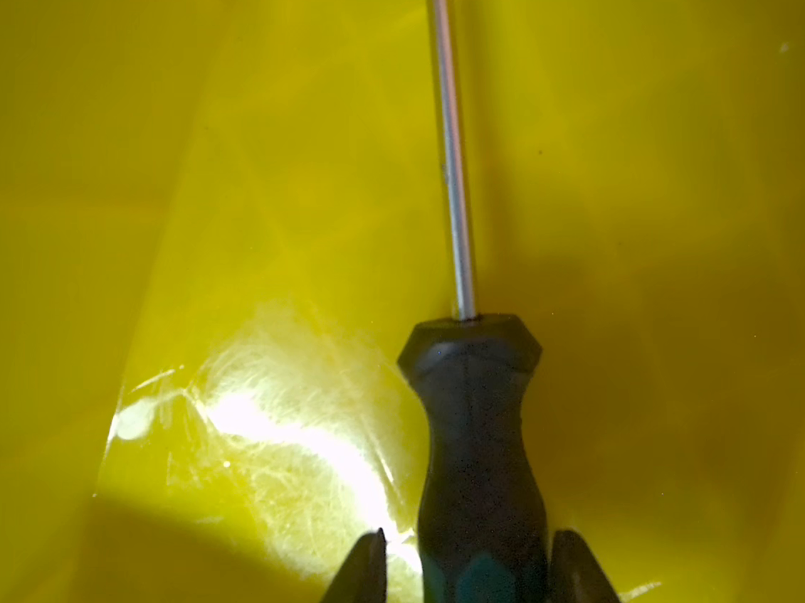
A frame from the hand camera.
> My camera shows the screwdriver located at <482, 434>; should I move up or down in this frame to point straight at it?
up
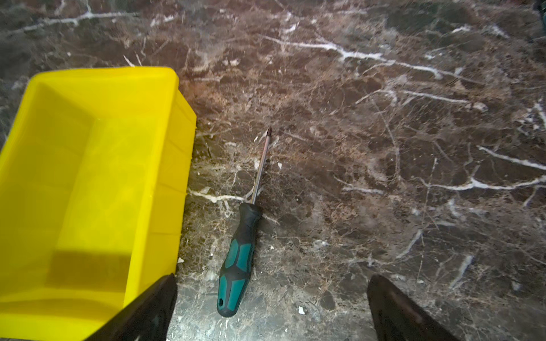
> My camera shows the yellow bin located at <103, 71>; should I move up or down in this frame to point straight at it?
up
